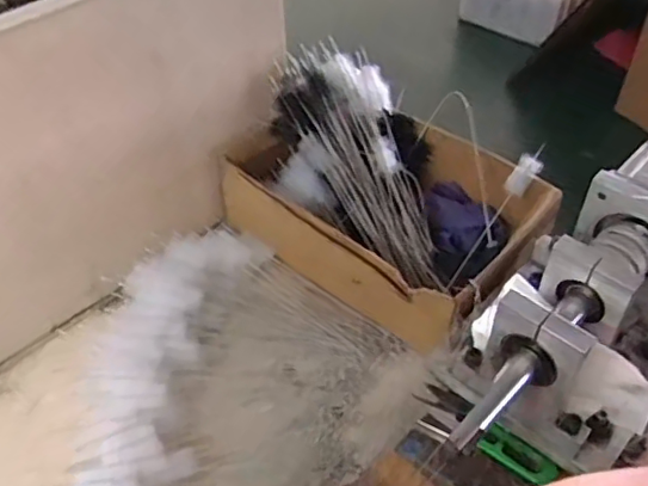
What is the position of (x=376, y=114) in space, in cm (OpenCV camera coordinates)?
(5.4, -13.1, 69.9)

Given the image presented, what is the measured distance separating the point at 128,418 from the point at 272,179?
28.4 cm

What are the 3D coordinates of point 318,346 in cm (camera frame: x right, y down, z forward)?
(-0.5, 9.2, 60.6)

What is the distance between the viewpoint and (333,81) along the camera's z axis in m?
0.68

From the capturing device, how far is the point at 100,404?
0.54m

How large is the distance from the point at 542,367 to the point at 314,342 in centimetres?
22.7

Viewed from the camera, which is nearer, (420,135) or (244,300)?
(244,300)

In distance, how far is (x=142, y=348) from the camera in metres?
0.57

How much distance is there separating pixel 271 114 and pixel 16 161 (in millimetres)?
255

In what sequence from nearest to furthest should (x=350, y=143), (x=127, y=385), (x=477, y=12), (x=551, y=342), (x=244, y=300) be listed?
1. (x=551, y=342)
2. (x=127, y=385)
3. (x=244, y=300)
4. (x=350, y=143)
5. (x=477, y=12)

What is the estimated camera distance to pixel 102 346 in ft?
1.86

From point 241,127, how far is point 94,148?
0.525ft

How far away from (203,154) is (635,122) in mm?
2076

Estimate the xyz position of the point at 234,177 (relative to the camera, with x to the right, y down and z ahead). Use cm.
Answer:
(-8.5, -6.3, 66.3)

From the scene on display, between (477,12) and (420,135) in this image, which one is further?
(477,12)

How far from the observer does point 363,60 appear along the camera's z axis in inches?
27.96

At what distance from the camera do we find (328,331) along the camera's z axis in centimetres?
61.3

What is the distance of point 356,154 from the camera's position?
2.228ft

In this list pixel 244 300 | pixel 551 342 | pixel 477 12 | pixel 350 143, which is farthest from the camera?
pixel 477 12

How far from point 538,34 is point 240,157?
88.06 inches

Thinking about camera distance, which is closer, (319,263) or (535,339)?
(535,339)

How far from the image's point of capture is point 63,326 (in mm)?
636

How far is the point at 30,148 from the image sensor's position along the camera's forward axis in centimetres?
52.9
